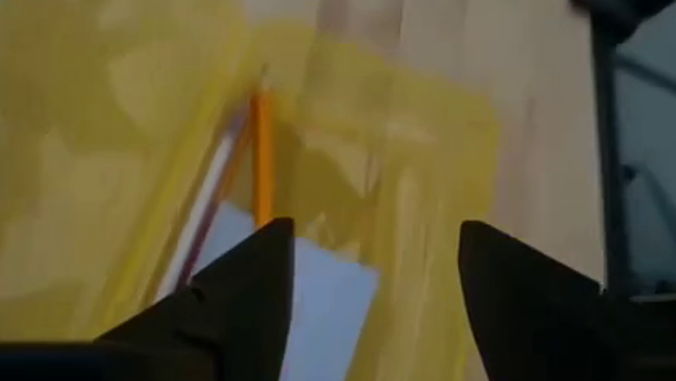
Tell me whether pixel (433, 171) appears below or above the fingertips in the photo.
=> above
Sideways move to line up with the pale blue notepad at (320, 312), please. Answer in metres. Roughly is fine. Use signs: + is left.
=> 0.02
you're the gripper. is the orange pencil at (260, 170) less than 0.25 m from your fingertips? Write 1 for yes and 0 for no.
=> 1
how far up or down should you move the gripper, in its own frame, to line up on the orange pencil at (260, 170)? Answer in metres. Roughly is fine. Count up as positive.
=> -0.03
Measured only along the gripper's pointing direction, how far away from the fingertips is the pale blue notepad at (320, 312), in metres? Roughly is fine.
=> 0.10
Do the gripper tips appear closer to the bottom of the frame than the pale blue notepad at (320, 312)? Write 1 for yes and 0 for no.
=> 0
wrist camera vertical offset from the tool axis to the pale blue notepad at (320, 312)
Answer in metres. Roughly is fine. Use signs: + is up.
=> -0.09
